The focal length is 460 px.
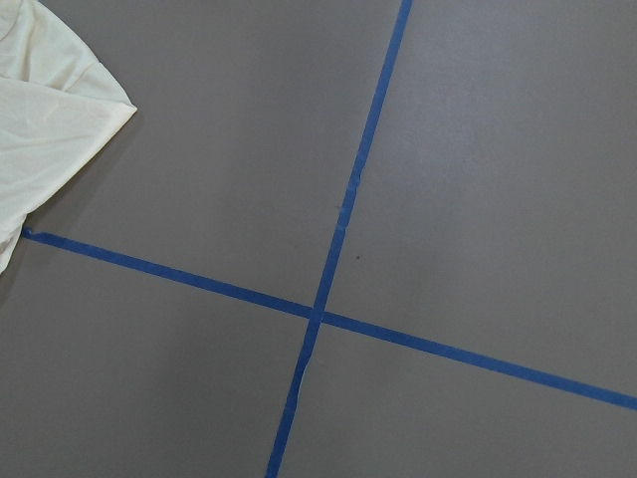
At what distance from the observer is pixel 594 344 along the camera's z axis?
0.382 meters

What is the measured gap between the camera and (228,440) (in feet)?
1.227

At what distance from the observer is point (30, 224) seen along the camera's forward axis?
0.413 metres

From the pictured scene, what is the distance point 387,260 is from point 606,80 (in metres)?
0.268

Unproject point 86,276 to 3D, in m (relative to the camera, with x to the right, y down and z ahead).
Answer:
(-0.204, 0.034, 0.402)

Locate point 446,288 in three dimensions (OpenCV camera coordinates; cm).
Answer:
(10.8, 4.3, 39.4)

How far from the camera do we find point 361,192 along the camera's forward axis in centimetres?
41.1

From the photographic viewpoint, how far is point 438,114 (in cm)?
42.3

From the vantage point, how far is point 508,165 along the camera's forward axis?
1.354 ft

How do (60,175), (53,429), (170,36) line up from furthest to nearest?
(170,36) > (60,175) > (53,429)

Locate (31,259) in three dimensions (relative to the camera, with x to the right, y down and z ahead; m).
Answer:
(-0.255, 0.019, 0.406)

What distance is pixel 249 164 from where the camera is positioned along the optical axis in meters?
0.418

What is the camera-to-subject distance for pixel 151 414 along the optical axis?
0.379 metres

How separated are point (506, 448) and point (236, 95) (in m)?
0.384

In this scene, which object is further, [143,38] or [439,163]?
[143,38]

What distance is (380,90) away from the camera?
16.88 inches

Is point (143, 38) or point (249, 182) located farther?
point (143, 38)

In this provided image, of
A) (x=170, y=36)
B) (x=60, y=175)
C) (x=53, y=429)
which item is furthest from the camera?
(x=170, y=36)

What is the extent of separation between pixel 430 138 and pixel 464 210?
72 mm

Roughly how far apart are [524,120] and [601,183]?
0.087m

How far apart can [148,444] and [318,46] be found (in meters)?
0.383

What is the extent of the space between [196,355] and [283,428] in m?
0.094

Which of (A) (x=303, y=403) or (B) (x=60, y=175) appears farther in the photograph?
(B) (x=60, y=175)
